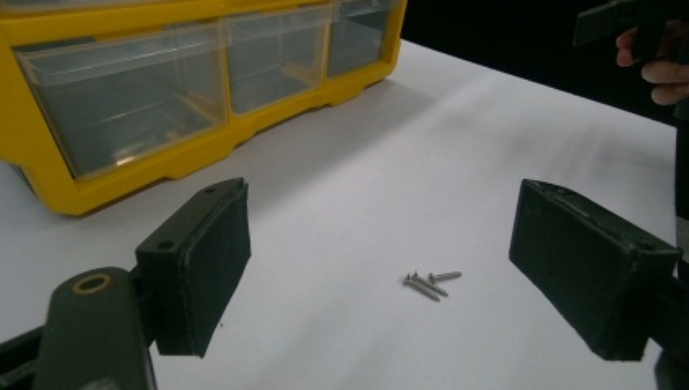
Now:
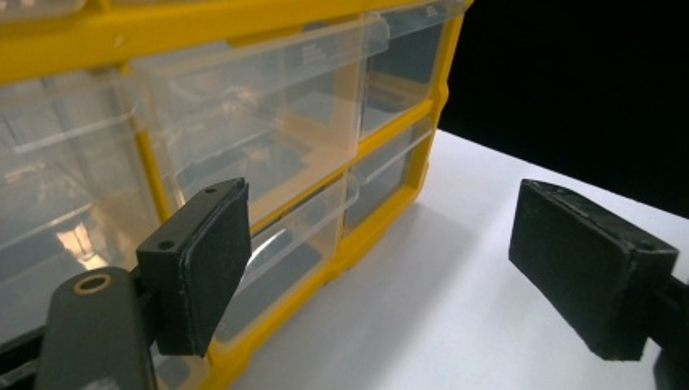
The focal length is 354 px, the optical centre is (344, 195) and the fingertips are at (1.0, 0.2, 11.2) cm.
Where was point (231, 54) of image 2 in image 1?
out of view
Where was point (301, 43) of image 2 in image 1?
out of view
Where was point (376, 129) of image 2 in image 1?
out of view
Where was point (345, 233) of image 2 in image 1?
[328, 78]
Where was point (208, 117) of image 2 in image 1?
out of view
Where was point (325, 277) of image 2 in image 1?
[314, 98]
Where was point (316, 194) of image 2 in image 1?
[305, 6]
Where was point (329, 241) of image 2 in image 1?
[315, 78]
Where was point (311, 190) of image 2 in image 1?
[300, 2]
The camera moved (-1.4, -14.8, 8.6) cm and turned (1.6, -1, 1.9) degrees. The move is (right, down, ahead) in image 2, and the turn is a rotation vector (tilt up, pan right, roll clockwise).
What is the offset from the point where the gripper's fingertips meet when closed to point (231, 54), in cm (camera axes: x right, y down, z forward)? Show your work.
Match in image 1: out of view, so can't triangulate
Depth by eye ≈ 12.8 cm
Right of the camera = (x - centre x) · depth / focal length = (231 - 344) · 12.8 / 354 = -4.1 cm
Down from the camera = (y - centre y) · depth / focal length = (54 - 195) · 12.8 / 354 = -5.1 cm
From the fingertips = (right, down, depth) - fingertips = (-4.1, -5.1, 12.8) - (1.0, 0.2, 11.2) = (-5.1, -5.3, 1.6) cm
Would the fingertips close on that exact spot? no
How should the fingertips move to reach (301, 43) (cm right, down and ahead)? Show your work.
Match in image 1: out of view, so can't triangulate
Depth by eye ≈ 15.2 cm
Right of the camera = (x - centre x) · depth / focal length = (301 - 344) · 15.2 / 354 = -1.8 cm
Down from the camera = (y - centre y) · depth / focal length = (43 - 195) · 15.2 / 354 = -6.5 cm
From the fingertips = (right, down, depth) - fingertips = (-1.8, -6.5, 15.2) - (1.0, 0.2, 11.2) = (-2.8, -6.7, 4.0) cm
Would the fingertips close on that exact spot? no
